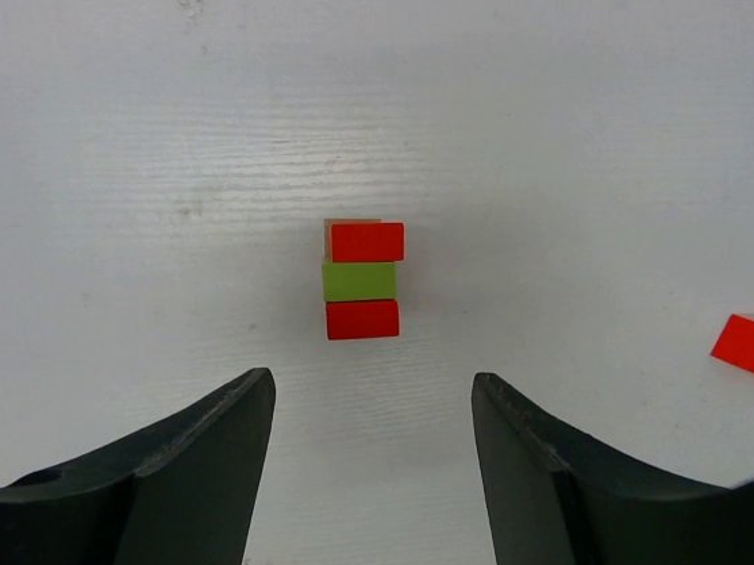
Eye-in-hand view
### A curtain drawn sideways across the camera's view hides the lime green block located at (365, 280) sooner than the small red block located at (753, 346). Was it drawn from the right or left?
Left.

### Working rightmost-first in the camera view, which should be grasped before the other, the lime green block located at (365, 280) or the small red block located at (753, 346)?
The small red block.

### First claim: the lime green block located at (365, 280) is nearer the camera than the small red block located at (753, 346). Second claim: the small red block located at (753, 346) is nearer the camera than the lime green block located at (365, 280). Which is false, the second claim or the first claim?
The second claim.

